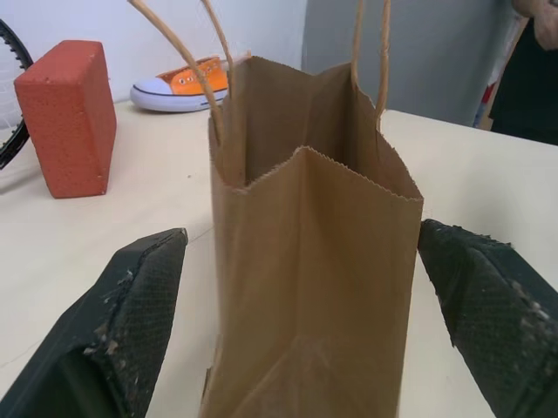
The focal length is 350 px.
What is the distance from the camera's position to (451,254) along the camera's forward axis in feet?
0.271

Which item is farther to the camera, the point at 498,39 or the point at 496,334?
the point at 498,39

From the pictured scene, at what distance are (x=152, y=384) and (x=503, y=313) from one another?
72 millimetres

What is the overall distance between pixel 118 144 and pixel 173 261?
408 millimetres

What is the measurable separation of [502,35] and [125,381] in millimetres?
1164

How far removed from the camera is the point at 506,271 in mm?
67

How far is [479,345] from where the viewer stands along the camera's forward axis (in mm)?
71

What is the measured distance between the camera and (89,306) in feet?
0.202

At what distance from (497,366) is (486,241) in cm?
2.6

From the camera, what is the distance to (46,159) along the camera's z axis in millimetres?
304

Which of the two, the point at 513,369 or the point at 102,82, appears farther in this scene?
the point at 102,82

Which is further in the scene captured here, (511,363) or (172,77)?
(172,77)

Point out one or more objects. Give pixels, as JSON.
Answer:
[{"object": "narrow side panel", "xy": [315, 286]}]

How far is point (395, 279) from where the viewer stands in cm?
10.3

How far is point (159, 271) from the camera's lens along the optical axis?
0.078m

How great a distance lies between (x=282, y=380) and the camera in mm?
141

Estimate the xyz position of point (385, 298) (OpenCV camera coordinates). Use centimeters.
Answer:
(3.3, 2.8, 10.8)

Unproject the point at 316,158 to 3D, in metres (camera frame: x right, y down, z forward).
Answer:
(0.012, -0.017, 0.110)
